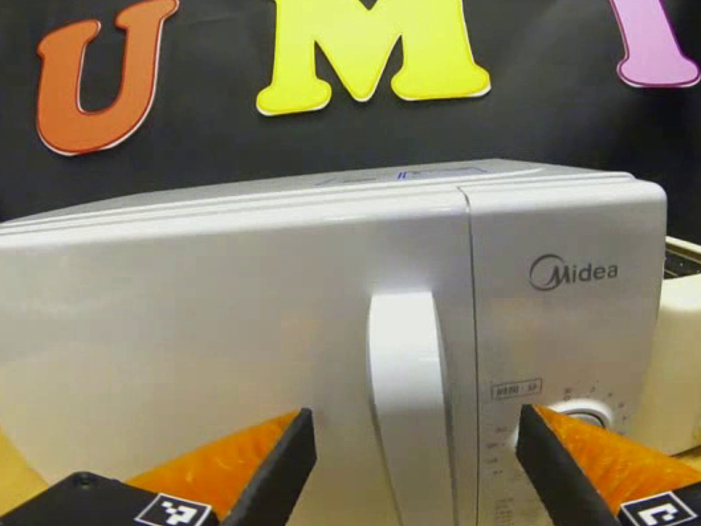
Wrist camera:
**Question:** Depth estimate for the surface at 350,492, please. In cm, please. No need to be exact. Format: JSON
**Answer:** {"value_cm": 16}

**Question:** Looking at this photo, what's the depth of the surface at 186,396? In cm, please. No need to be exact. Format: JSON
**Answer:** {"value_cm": 15}

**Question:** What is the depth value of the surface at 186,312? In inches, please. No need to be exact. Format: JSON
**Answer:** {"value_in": 6}

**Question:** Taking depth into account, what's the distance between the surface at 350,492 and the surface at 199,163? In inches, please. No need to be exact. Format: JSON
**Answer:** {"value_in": 22}

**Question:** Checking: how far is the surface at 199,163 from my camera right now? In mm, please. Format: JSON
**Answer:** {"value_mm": 590}

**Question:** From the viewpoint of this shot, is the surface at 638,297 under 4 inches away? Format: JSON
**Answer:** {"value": false}

